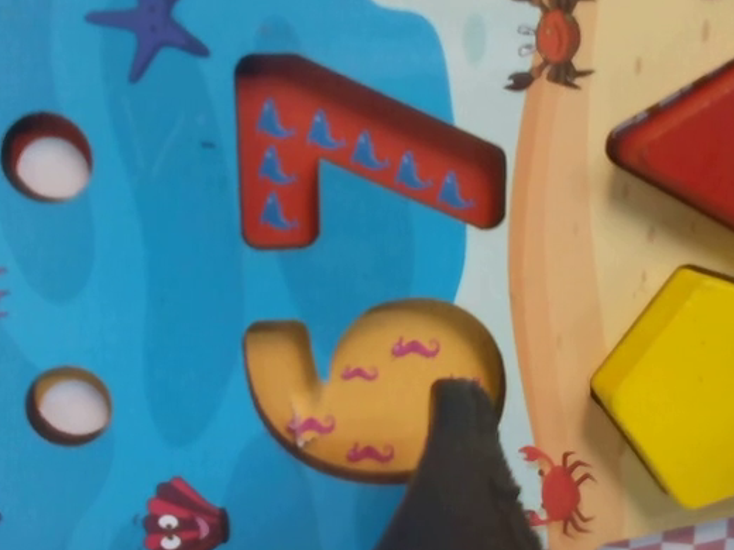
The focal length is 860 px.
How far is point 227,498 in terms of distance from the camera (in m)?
0.128

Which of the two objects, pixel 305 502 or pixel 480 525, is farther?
pixel 305 502

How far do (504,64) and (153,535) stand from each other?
0.280ft

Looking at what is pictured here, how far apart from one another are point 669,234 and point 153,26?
7.7 cm

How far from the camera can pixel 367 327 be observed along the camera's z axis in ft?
0.418

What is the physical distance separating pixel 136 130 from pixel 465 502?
0.226 ft

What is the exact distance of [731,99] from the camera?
11.4cm

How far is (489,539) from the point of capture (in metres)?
0.070

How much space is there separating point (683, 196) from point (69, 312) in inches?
3.42

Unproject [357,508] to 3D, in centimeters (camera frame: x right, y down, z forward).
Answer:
(-0.1, 3.5, 13.0)

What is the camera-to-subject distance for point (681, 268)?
0.124m

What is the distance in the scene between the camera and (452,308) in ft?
0.413

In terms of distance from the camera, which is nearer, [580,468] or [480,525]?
[480,525]

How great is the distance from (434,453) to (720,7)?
74 mm

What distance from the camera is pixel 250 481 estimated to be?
12.8 centimetres

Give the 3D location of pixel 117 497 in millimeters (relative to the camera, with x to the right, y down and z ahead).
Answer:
(-37, 33, 127)

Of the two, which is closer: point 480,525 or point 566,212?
point 480,525

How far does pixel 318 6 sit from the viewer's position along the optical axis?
0.115m

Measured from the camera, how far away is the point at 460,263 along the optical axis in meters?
0.123

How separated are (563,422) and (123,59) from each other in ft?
0.267

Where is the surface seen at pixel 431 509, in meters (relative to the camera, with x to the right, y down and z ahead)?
(0.006, 0.021, 0.076)
